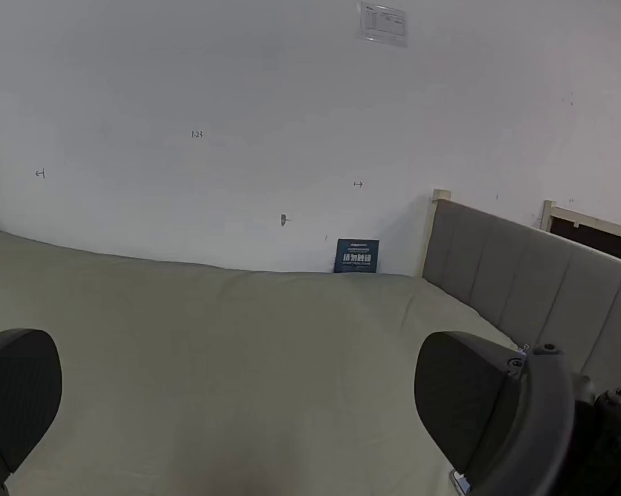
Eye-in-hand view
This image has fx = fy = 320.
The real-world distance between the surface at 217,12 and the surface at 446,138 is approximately 40.8 inches.
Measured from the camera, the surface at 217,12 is 34.1 inches away.
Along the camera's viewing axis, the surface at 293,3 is 36.1 inches out.
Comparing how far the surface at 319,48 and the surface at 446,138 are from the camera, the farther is the surface at 446,138.
